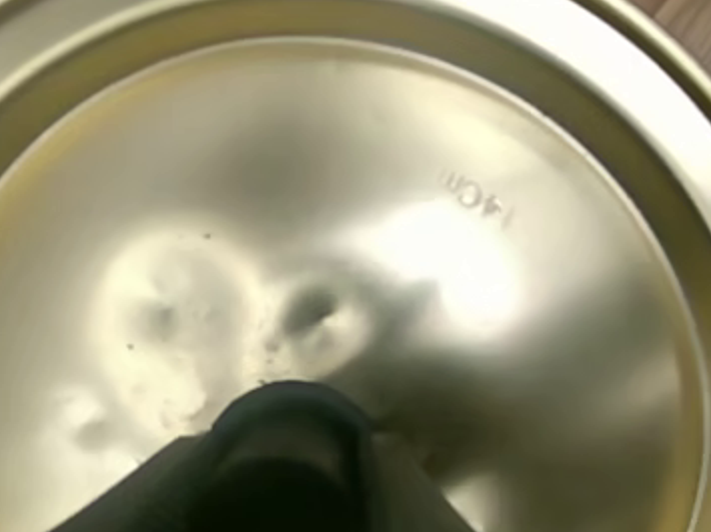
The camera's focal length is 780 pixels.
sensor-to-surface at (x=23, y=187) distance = 13.7 centimetres
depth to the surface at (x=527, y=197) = 13.2 centimetres
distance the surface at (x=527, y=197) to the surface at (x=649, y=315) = 2.9 centimetres
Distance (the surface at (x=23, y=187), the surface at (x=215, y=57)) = 4.0 centimetres
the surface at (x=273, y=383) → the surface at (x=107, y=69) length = 6.0 centimetres
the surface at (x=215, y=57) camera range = 13.4 centimetres
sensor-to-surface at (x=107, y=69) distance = 13.3 centimetres
